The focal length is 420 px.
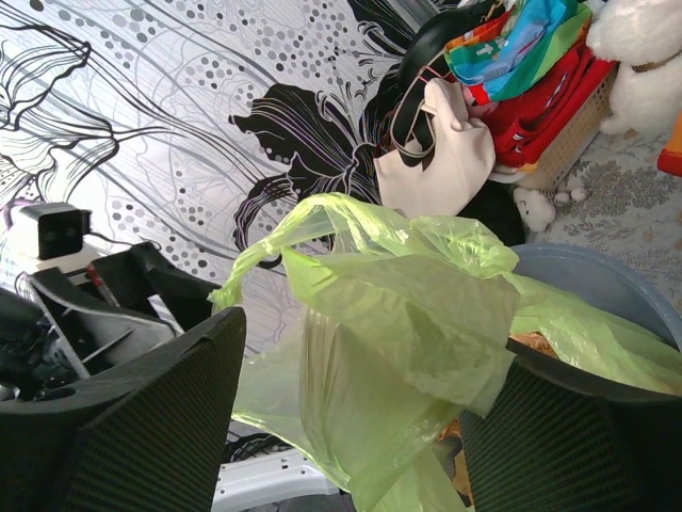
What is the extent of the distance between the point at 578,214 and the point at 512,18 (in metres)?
0.350

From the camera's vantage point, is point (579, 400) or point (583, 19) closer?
point (579, 400)

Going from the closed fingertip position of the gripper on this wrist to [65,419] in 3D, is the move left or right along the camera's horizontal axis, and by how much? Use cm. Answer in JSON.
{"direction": "left", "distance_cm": 3.7}

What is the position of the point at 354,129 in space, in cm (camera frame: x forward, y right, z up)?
(86.6, 2.4, 27.6)

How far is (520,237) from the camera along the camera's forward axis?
693 mm

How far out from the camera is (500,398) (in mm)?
94

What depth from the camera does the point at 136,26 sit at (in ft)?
2.145

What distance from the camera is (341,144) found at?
33.88 inches

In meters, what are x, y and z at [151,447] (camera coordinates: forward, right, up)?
(0.078, -0.037, -0.035)

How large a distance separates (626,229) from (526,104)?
0.787ft

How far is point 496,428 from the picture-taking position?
97 millimetres

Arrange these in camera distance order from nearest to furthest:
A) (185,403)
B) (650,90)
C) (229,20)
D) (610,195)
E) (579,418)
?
1. (579,418)
2. (185,403)
3. (650,90)
4. (610,195)
5. (229,20)

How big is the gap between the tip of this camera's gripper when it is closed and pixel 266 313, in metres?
0.734

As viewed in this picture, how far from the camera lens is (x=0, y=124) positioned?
1.984 ft

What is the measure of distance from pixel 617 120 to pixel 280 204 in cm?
58.3

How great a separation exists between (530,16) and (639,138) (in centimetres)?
25.6

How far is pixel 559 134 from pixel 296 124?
464 millimetres

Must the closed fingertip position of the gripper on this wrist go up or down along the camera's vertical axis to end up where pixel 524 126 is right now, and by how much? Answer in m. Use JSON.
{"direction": "up", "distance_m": 0.221}

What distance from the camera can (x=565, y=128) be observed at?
601 millimetres

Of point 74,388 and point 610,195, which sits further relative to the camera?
point 610,195

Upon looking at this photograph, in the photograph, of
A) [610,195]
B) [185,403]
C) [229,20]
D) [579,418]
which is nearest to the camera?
[579,418]

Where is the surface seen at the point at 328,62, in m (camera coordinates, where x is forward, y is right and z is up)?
(0.810, -0.027, 0.392)

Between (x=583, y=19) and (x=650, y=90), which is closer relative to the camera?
(x=650, y=90)

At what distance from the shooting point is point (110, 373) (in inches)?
3.41

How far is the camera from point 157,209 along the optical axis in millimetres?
725

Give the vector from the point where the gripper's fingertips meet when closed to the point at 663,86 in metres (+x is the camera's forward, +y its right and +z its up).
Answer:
(0.378, 0.414, 0.244)

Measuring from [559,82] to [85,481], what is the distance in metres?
0.731
